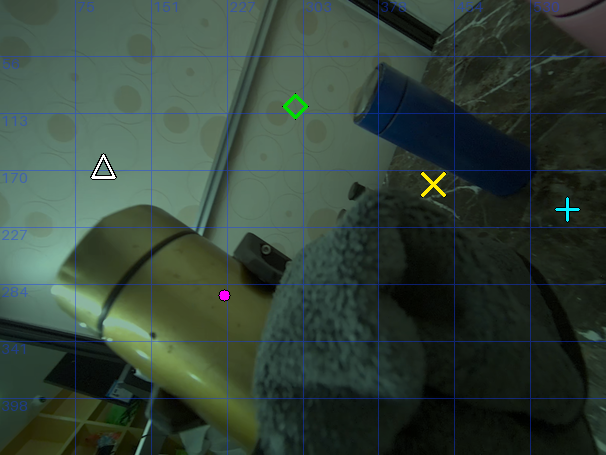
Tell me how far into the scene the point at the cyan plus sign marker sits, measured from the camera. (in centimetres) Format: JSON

{"result_cm": 25.1}

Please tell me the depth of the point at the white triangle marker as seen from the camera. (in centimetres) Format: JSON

{"result_cm": 63.3}

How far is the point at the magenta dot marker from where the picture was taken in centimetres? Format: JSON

{"result_cm": 11.7}

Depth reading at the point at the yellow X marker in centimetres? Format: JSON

{"result_cm": 47.5}

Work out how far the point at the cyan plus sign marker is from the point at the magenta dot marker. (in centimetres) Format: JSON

{"result_cm": 34.0}

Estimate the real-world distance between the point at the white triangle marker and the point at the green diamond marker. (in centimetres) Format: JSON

{"result_cm": 49.2}

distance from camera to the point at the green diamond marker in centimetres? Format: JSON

{"result_cm": 67.3}

